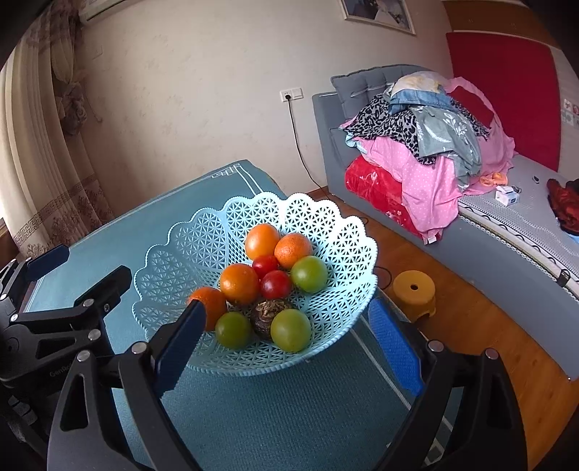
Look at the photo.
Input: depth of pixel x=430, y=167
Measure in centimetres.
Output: 85.2
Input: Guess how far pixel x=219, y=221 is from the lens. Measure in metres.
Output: 0.261
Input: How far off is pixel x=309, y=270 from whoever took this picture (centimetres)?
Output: 19.0
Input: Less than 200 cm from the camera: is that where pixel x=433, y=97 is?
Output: Yep.
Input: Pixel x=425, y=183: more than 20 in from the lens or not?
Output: Yep.
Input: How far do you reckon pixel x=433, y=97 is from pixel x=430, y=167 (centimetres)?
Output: 45.7
